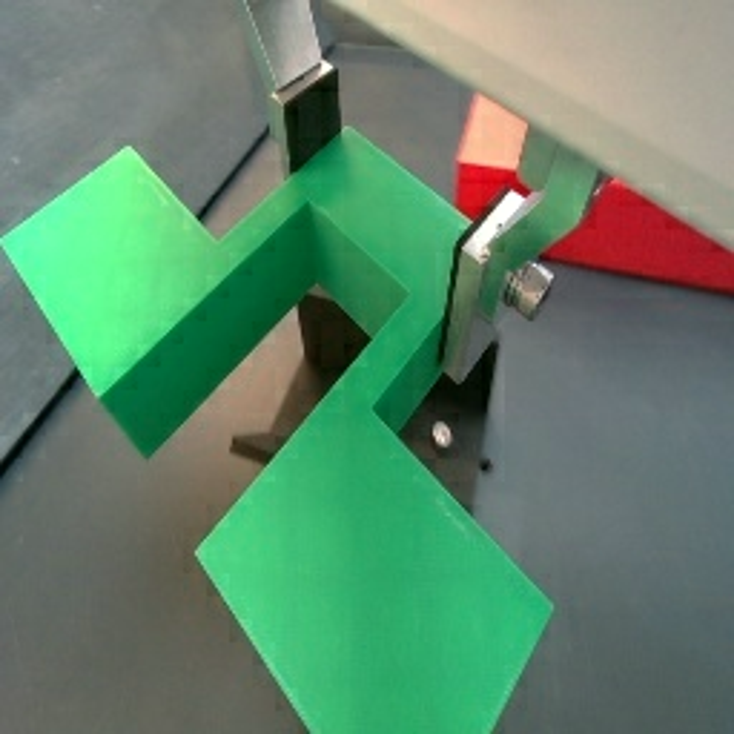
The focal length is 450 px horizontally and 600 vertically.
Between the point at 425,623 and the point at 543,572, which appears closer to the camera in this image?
the point at 425,623

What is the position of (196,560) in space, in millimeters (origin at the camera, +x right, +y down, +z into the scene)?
(-86, 77, 236)

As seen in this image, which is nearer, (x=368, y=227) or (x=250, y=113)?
(x=368, y=227)

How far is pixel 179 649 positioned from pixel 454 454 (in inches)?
6.25

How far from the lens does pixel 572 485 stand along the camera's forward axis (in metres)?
0.243

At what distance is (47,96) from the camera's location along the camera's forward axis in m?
0.337

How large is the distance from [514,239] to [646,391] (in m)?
0.218

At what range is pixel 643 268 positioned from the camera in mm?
316

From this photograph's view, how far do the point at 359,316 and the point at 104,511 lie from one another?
0.189m

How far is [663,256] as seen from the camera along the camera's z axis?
307mm

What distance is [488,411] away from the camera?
0.893 ft

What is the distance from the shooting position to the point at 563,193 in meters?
0.093

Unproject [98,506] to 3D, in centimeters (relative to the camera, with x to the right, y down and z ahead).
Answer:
(-15.1, 6.1, 25.8)

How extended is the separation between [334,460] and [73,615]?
195 millimetres

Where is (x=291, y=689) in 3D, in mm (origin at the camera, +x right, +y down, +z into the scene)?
(-15, 52, 96)

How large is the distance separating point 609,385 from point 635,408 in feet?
0.057

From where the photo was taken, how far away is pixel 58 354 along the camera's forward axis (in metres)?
0.299

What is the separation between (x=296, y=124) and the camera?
14.8 cm

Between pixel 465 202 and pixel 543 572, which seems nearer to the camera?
pixel 543 572

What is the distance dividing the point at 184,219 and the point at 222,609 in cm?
14.7

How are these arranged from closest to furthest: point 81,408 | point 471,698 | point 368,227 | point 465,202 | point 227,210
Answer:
1. point 471,698
2. point 368,227
3. point 81,408
4. point 465,202
5. point 227,210

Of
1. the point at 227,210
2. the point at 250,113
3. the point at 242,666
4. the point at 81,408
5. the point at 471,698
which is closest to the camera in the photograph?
the point at 471,698

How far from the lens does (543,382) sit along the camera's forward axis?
28.1 cm
